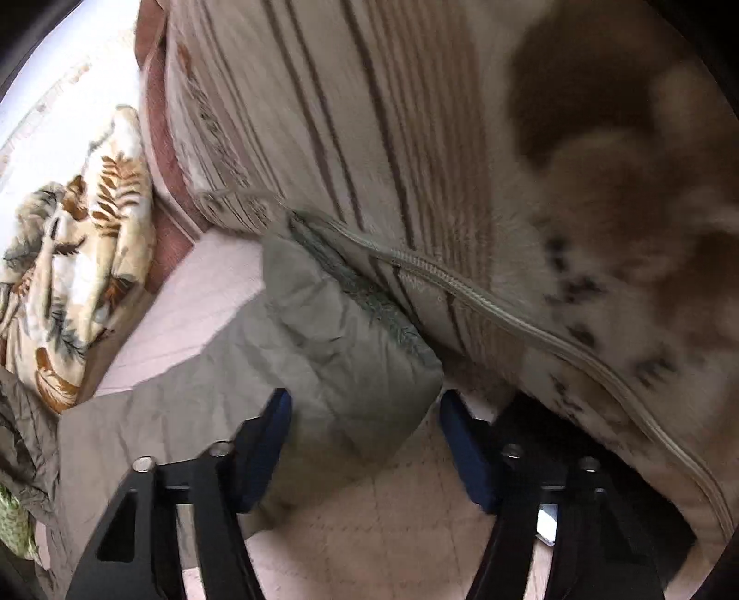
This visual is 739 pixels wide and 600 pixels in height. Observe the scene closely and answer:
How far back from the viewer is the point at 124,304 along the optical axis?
298mm

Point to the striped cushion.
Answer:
[370,116]

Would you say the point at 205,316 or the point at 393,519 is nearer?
the point at 393,519

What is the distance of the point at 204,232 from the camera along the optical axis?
434mm

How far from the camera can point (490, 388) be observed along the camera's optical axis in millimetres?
148

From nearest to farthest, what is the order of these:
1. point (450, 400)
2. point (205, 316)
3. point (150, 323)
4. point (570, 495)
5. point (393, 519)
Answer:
1. point (570, 495)
2. point (450, 400)
3. point (393, 519)
4. point (205, 316)
5. point (150, 323)

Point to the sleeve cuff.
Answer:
(360, 351)

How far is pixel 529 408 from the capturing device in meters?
0.127

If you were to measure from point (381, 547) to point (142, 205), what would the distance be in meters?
0.477

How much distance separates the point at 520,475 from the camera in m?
0.063

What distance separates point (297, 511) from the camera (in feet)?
0.488

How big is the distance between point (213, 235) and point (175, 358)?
249 millimetres

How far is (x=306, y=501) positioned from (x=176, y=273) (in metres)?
0.432

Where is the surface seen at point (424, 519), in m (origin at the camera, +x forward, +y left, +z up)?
(0.126, -0.033, -0.112)

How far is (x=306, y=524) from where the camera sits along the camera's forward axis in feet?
0.464

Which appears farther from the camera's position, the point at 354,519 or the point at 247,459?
the point at 354,519

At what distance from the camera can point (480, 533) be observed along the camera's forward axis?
11.1 cm

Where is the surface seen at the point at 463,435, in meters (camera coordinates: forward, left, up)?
(0.091, -0.035, -0.042)

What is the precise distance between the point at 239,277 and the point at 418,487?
0.973ft
